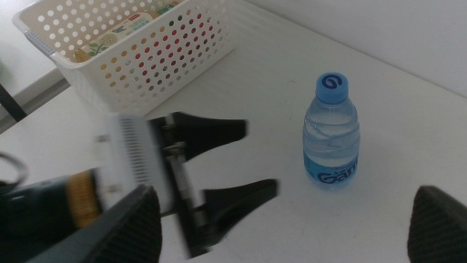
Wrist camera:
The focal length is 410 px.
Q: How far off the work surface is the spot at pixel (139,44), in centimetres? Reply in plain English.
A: It's 13.5 cm up.
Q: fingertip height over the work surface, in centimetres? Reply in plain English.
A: The tips are 36.4 cm up.
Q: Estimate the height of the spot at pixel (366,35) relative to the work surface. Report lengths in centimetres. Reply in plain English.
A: It's 3.1 cm up.
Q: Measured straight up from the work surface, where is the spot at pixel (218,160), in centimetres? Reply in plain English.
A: Its height is 0.0 cm.
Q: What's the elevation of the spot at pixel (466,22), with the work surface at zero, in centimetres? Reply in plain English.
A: It's 12.5 cm up.
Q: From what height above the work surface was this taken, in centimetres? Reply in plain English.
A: The camera is at 47.5 cm.
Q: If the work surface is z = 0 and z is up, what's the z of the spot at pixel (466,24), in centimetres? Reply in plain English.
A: It's 12.1 cm up.
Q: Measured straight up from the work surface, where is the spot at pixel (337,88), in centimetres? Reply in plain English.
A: It's 17.3 cm up.
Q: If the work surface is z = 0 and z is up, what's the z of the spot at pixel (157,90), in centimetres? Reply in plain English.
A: Its height is 3.9 cm.
